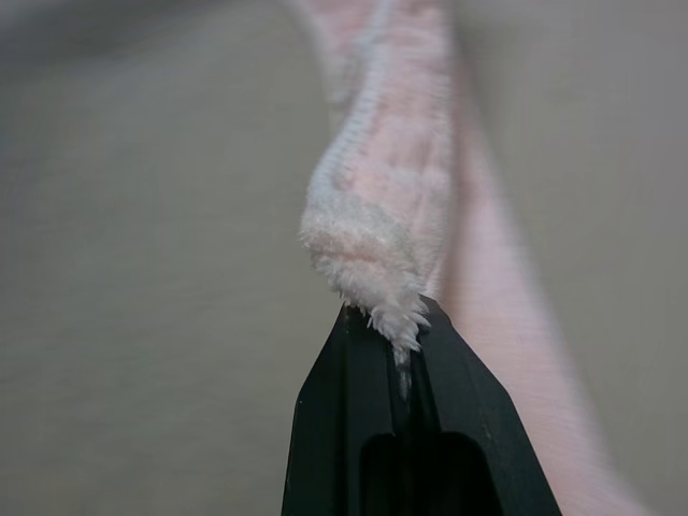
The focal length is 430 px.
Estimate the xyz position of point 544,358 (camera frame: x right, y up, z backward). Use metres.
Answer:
(0.080, -0.039, -0.166)

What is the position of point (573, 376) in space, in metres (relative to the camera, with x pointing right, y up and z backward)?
(0.090, -0.045, -0.163)

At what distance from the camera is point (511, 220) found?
0.208 meters

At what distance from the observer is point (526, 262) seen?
0.193 meters

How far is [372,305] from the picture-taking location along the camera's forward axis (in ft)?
0.251

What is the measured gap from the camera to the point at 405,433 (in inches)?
2.57

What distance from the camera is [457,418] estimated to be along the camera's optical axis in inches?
2.41

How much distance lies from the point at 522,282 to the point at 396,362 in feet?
0.442

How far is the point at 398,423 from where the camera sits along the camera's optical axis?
0.064m

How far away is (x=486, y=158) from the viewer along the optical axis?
235 mm

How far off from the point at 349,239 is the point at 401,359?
25 mm

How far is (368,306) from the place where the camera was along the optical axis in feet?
0.251

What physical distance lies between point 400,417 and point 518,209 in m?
0.176

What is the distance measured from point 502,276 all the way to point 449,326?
12.1 centimetres

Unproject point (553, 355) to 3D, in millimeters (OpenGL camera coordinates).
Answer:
(84, -38, -167)

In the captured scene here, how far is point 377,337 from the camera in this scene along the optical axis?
7.2 cm

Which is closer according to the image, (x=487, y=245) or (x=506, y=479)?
(x=506, y=479)

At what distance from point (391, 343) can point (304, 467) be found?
2.4 centimetres

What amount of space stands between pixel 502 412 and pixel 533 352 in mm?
116
